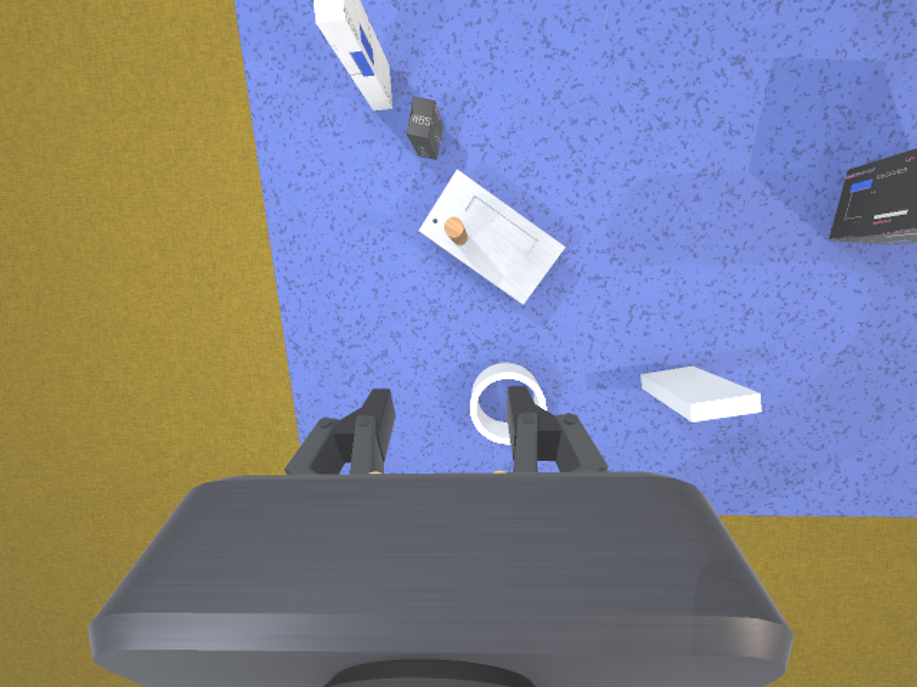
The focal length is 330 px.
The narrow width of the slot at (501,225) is 2 cm.
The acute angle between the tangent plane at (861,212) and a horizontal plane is 90°.
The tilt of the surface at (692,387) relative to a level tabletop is 90°.
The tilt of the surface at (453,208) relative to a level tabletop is 0°.
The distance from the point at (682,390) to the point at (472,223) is 29 cm.
